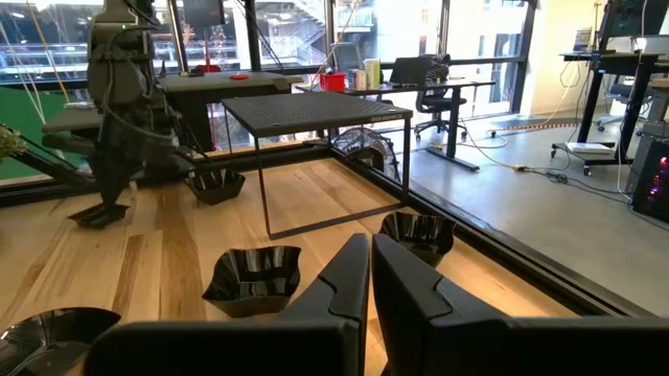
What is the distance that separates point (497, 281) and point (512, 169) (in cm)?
308.4

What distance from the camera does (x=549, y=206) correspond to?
242.6cm

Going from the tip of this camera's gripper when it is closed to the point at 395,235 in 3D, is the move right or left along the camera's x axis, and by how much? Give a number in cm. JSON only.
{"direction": "right", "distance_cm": 5.9}

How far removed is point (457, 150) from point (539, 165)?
0.814m

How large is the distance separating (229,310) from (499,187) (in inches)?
111.00

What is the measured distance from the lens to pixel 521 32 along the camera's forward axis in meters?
4.731

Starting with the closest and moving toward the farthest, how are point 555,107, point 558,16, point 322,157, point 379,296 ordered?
point 379,296
point 322,157
point 558,16
point 555,107

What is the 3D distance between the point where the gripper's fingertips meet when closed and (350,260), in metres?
0.027

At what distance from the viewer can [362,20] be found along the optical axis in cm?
380.3

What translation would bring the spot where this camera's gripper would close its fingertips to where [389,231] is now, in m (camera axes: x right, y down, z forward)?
(0.051, 0.035, 0.323)

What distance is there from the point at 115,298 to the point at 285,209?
25.7 centimetres

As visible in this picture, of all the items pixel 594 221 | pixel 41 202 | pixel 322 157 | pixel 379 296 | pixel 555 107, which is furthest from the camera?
pixel 555 107

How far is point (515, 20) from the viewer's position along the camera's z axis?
4640 millimetres

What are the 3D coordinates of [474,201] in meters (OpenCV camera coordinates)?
(0.998, 0.091, 2.542)

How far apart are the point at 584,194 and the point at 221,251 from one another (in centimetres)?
295.5

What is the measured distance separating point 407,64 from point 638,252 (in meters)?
2.013

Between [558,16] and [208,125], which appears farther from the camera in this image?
[558,16]

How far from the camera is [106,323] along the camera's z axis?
1.021 ft

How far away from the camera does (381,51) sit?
400.9 centimetres

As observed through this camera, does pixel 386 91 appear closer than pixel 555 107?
Yes

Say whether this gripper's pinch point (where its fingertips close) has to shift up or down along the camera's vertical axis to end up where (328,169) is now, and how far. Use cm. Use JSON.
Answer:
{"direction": "up", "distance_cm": 5.9}

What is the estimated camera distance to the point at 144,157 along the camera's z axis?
498 mm

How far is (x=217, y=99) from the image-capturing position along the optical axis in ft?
3.533

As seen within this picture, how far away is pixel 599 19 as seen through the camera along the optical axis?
292.0 centimetres

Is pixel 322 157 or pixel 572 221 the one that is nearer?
pixel 322 157

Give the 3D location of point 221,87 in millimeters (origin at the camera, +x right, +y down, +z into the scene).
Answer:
(-379, -322, 1072)

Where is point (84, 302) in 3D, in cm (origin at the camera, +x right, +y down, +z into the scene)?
(-26.8, 11.9, 35.1)
